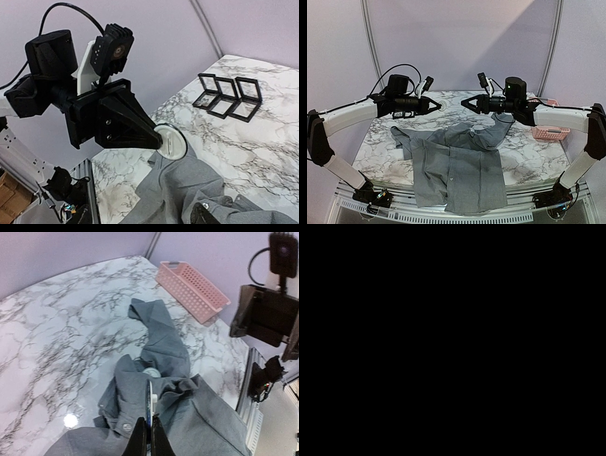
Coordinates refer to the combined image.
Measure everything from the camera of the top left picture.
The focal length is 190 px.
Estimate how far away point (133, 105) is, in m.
0.214
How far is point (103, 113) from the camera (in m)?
0.204
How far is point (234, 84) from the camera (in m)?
0.457
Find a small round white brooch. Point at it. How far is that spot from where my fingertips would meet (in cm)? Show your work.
Where the fingertips would meet: pixel (141, 213), depth ≈ 9.3 cm
Small round white brooch: pixel (170, 142), depth ≈ 18.5 cm
Forward = object depth − fingertip depth = 18.5 − 9.3 = 9.2 cm
Right of the fingertips ≈ 3.0 cm
Down from the fingertips ≈ -2.6 cm
Total distance = √(forward² + right² + down²) = √(9.2² + 3.0² + (-2.6)²) = 10.0 cm
